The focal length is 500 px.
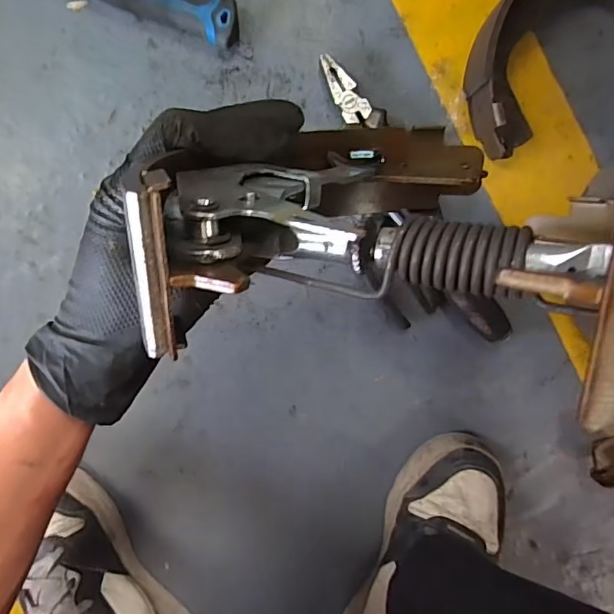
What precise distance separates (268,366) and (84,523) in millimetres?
218

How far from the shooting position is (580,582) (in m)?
0.539

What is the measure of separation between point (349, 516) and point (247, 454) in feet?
0.392

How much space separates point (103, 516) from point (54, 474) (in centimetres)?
26.3

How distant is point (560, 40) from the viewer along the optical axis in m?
0.464

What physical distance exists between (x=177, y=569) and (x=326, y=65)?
1.708 feet

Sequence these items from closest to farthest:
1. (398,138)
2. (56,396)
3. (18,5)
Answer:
(56,396), (398,138), (18,5)

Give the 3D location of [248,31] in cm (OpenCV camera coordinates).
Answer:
(-5.6, -26.4, 46.0)

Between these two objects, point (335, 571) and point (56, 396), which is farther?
point (335, 571)

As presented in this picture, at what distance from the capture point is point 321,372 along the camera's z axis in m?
0.504

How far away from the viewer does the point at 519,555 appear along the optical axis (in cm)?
53.3

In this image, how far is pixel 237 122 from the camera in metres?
0.232

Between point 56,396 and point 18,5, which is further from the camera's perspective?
point 18,5

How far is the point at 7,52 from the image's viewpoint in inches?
18.07

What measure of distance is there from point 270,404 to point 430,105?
0.329m

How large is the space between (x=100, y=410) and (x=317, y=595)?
38.4 centimetres

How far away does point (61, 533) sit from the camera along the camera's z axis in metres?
0.452

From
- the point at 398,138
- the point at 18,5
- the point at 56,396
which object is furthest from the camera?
the point at 18,5

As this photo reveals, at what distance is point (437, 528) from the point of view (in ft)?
1.513

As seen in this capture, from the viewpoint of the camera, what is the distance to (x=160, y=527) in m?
0.521

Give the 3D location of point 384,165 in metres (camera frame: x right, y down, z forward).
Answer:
(0.047, -0.086, 0.298)

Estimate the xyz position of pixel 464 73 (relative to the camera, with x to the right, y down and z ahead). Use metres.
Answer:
(0.150, -0.224, 0.466)

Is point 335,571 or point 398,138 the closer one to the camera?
point 398,138
